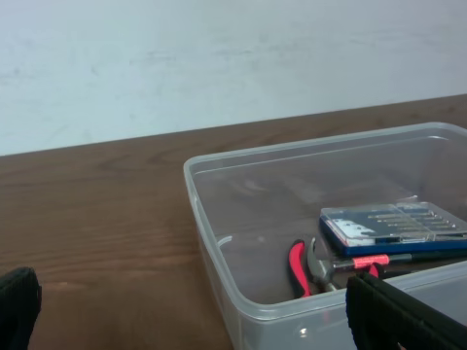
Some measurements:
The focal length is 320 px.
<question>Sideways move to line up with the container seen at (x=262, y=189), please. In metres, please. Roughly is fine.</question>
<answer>Maybe 0.08 metres right.</answer>
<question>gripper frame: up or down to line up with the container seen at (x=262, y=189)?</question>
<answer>Move down.</answer>
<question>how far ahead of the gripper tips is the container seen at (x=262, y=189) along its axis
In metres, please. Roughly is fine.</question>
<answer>0.25 metres more.</answer>
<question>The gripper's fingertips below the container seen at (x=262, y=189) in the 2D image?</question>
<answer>Yes.</answer>
